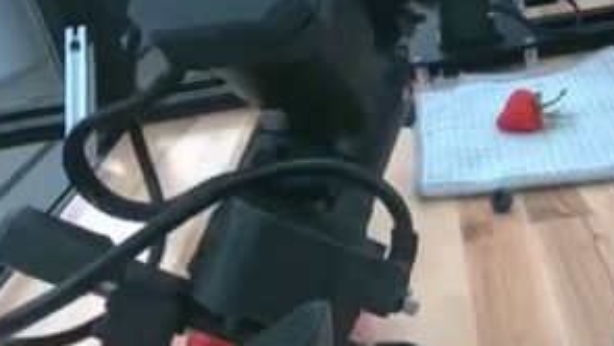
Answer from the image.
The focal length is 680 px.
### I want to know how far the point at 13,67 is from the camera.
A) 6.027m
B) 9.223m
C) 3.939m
C

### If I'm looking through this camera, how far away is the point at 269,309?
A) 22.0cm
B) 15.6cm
A

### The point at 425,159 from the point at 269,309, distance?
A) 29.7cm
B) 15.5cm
A

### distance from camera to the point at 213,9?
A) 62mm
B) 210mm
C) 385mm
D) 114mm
B

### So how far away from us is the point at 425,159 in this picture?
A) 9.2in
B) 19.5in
B

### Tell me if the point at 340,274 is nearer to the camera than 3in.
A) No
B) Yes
A

